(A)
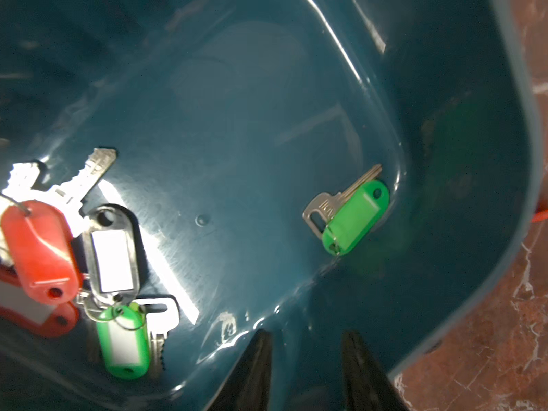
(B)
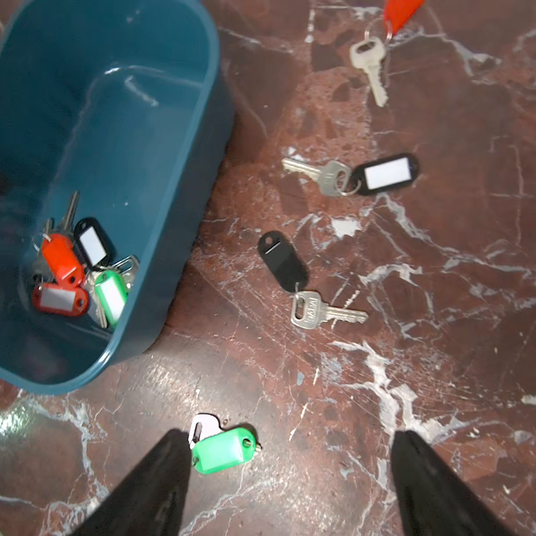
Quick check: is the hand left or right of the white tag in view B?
Left.
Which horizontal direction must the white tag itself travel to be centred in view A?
Right.
